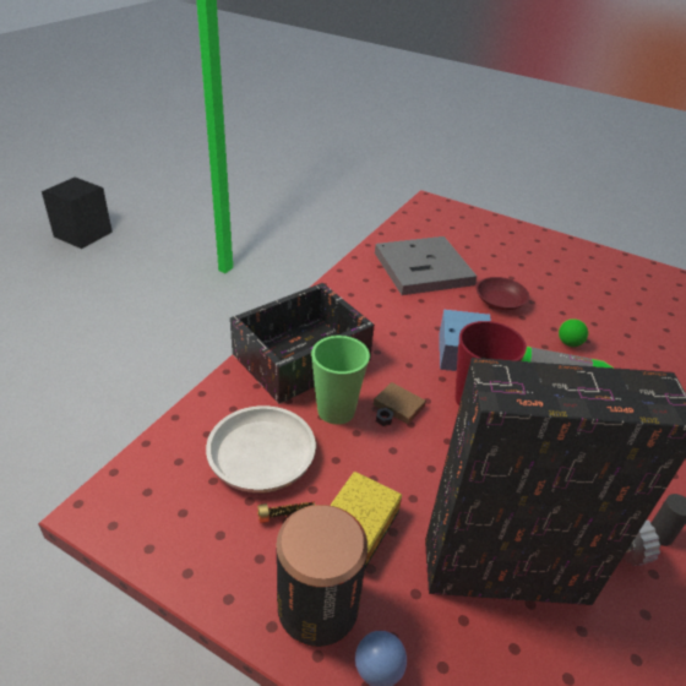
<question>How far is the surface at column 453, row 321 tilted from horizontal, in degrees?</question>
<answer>0</answer>
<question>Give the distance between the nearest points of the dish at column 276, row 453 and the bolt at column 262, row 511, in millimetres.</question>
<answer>15</answer>
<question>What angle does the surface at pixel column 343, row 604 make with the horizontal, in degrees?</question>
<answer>90</answer>
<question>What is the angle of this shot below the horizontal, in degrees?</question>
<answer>40</answer>
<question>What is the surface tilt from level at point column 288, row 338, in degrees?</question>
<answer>2</answer>
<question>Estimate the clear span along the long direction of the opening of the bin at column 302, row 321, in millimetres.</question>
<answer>129</answer>
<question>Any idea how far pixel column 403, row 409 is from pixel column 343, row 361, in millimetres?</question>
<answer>94</answer>
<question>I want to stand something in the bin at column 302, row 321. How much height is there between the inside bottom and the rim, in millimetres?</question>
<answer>53</answer>
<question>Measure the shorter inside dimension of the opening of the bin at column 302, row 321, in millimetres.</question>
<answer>96</answer>
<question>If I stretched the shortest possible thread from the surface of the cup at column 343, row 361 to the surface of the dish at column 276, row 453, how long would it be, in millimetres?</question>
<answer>28</answer>
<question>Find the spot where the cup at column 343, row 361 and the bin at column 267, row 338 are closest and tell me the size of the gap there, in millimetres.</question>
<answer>19</answer>
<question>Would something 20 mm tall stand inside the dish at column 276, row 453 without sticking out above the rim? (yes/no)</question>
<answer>no</answer>
